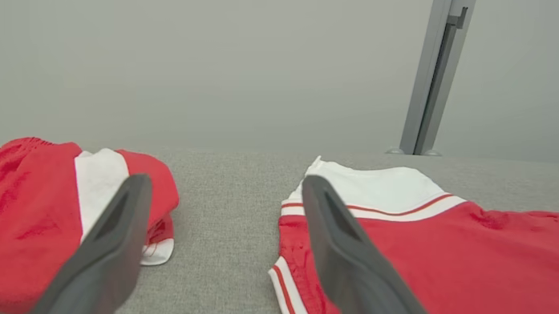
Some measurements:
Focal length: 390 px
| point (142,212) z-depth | 3.6in |
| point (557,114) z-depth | 29.8in |
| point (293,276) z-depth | 10.1in |
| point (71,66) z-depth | 27.5in |
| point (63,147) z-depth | 12.0in |
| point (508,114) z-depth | 29.8in |
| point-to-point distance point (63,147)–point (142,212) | 10.1in |
